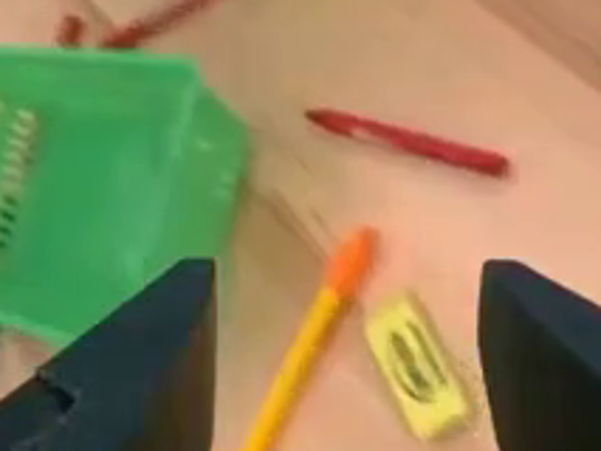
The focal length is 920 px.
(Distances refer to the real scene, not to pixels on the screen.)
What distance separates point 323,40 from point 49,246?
164mm

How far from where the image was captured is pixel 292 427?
344 millimetres

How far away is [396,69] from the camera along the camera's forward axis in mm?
354

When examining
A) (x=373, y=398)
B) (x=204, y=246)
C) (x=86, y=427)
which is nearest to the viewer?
(x=86, y=427)

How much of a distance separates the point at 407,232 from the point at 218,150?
0.266 feet

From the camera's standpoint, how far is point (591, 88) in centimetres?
31.1

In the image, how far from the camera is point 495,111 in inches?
12.88

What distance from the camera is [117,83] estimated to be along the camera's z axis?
0.38m

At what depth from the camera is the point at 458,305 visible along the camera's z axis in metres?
0.32

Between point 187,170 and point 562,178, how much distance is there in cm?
13.3

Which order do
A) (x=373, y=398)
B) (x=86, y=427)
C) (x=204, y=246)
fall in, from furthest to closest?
(x=204, y=246), (x=373, y=398), (x=86, y=427)

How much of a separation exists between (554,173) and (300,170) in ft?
0.34

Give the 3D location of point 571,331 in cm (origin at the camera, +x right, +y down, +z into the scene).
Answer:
(2.5, 1.0, 8.7)

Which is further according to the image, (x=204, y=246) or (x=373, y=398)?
(x=204, y=246)

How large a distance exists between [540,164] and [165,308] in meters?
0.24

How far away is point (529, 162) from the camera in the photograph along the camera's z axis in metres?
0.32

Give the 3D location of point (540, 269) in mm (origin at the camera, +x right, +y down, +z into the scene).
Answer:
(79, 14, 307)

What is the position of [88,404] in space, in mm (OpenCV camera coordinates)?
(-16, 13, 70)

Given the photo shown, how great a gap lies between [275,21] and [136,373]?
1.091 feet

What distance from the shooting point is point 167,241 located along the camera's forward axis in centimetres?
33.6

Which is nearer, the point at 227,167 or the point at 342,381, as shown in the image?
the point at 342,381

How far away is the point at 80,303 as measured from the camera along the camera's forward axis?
41.0cm
